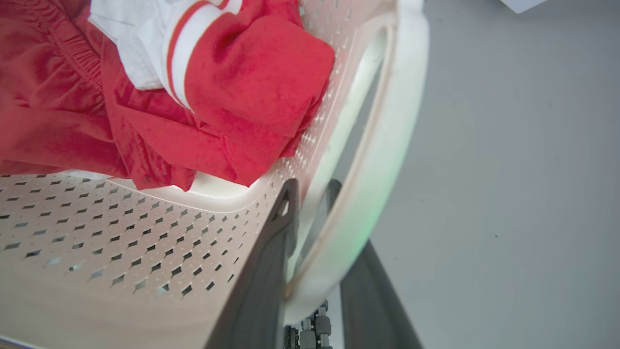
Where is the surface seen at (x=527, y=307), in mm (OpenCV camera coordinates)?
(429, 264, 443)

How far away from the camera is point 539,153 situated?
1.405 ft

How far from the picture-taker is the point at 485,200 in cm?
43.1

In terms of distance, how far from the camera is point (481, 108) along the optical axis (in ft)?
1.359

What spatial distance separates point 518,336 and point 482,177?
1.085 feet

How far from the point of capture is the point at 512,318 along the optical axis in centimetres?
44.4

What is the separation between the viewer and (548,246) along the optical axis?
437 mm

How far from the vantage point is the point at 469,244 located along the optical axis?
436 millimetres

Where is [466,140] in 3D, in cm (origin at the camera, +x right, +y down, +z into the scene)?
(28.0, -5.6, 41.9)

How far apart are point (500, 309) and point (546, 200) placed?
0.227 metres

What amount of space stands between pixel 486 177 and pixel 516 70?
0.196m

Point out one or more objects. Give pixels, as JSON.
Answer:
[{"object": "white handle", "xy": [387, 145]}]

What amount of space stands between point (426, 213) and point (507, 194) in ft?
0.526

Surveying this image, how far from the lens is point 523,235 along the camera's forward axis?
0.436 metres

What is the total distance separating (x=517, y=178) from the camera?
431mm
